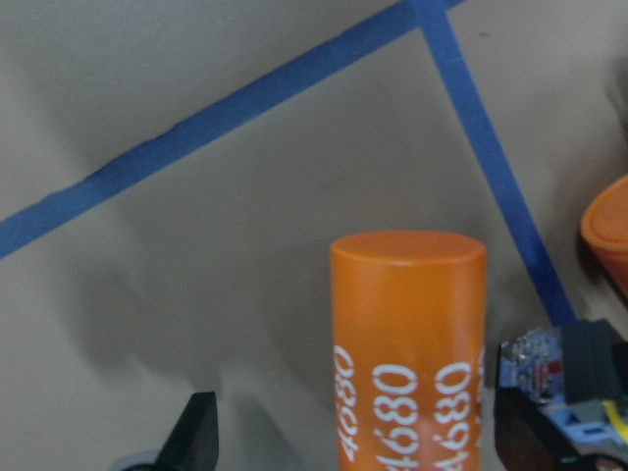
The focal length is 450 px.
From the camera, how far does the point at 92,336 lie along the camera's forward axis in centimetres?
15.3

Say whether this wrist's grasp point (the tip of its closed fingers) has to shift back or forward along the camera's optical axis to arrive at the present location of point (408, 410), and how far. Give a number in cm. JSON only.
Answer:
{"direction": "back", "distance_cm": 3.7}

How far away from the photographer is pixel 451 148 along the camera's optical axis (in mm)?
159

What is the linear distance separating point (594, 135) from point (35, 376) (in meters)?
0.214

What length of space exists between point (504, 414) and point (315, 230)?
0.083 m

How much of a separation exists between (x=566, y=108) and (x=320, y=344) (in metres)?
0.123

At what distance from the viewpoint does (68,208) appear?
146 millimetres

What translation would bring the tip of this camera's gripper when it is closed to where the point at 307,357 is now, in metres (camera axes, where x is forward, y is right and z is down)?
(0.003, -0.016, -0.014)

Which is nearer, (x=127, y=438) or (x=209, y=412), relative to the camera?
(x=209, y=412)

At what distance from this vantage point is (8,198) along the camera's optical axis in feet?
0.467

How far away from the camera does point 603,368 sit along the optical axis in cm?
13.5

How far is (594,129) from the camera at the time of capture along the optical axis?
0.541 ft

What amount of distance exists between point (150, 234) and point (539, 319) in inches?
5.77

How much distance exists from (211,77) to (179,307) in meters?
0.077

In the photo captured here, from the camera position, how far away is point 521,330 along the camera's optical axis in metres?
0.175

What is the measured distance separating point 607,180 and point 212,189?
14.4 cm

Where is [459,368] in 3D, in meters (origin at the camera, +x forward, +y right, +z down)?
(0.123, 0.038, 0.036)

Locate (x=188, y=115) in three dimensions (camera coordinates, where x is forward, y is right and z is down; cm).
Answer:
(14.6, -4.2, -3.8)

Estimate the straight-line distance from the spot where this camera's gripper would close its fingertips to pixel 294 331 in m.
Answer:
0.031

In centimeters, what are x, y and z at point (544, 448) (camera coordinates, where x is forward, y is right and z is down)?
(11.3, 5.6, 5.3)

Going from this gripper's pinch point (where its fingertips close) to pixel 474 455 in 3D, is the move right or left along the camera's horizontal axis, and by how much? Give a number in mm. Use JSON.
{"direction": "right", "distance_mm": 34}

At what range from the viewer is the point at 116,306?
0.500ft

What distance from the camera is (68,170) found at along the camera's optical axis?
14.3 centimetres

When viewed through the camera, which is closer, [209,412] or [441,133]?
[209,412]
